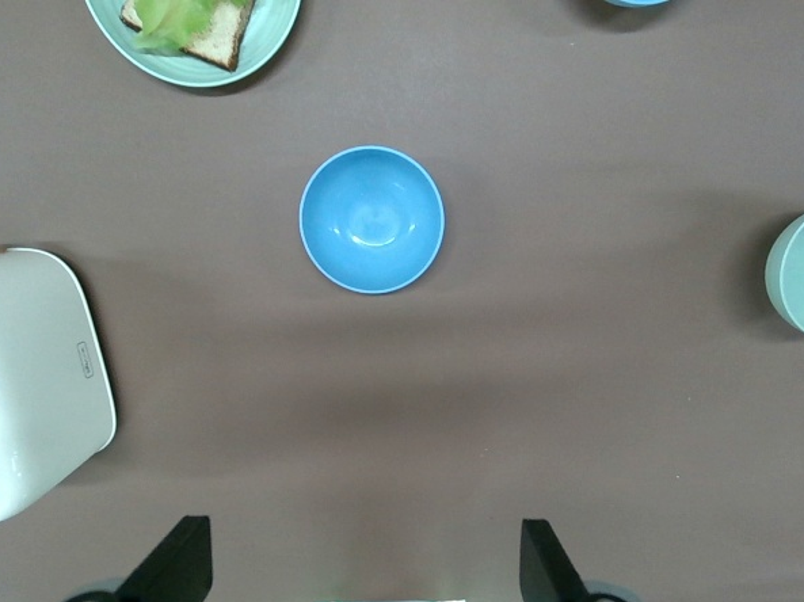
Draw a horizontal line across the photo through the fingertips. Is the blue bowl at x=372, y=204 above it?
Yes.

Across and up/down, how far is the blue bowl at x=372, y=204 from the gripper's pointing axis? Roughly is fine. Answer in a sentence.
It's 2 cm left and 16 cm up.

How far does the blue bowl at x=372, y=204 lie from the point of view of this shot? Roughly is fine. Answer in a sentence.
It's roughly 52 cm from the lens.

